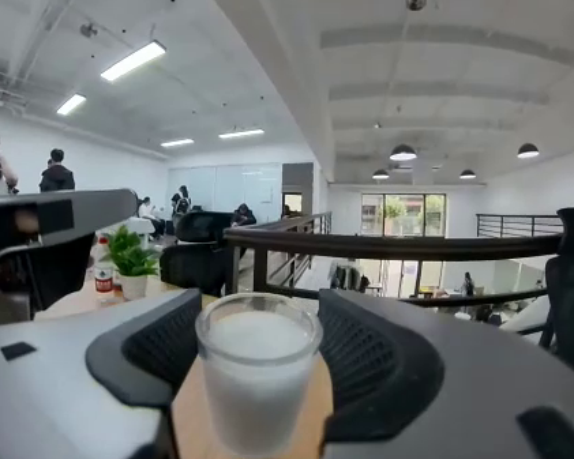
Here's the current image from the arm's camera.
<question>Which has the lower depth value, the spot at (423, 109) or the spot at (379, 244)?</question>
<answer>the spot at (379, 244)</answer>
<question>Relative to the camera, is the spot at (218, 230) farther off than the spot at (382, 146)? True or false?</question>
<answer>false</answer>
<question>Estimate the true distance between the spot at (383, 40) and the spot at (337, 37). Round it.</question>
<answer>0.8 meters</answer>
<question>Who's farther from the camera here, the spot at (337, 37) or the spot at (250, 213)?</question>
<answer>the spot at (250, 213)</answer>
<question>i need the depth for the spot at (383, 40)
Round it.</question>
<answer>2.3 meters</answer>
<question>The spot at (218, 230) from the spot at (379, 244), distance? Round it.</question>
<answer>0.7 meters</answer>
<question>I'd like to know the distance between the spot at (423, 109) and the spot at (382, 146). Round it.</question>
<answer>2.7 meters</answer>
